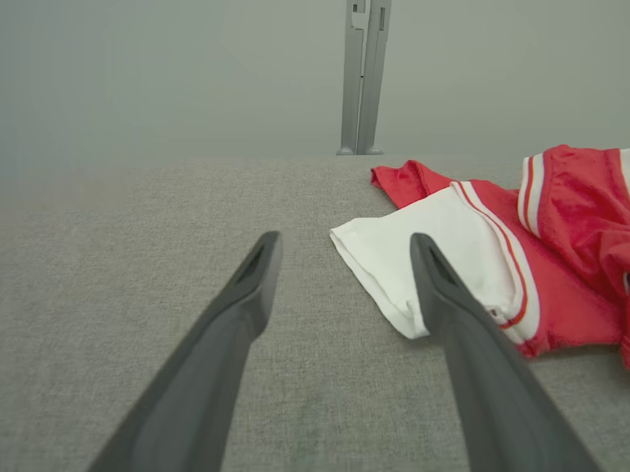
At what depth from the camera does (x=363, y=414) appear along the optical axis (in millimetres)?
154

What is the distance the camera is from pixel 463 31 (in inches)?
21.45

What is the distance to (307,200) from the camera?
0.949 ft

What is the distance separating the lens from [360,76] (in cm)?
59.6

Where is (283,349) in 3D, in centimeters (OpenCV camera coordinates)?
(-1.7, 6.2, 18.0)

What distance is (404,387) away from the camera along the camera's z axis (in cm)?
16.3

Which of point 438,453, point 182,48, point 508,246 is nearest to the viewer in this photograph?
point 438,453

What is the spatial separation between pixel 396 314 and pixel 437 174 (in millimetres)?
167

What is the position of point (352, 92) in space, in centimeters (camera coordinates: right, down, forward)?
(7.5, -28.3, 61.7)

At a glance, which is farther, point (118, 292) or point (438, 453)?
point (118, 292)

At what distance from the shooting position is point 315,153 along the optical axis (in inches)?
27.52

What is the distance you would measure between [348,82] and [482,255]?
0.514m

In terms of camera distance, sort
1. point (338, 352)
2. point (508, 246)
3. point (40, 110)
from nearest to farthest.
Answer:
point (338, 352) → point (508, 246) → point (40, 110)

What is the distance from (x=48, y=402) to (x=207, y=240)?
12.7cm

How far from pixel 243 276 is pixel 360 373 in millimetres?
111

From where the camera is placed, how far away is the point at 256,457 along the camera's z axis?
14.3 cm

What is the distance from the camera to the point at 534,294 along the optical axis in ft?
0.541

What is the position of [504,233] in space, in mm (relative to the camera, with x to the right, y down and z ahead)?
(128, -2, 209)

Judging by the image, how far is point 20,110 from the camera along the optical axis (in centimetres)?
62.0

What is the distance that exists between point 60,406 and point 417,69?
0.667 meters

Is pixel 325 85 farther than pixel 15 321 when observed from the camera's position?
Yes

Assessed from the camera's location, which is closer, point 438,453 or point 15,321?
point 438,453

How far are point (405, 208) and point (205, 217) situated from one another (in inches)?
6.50
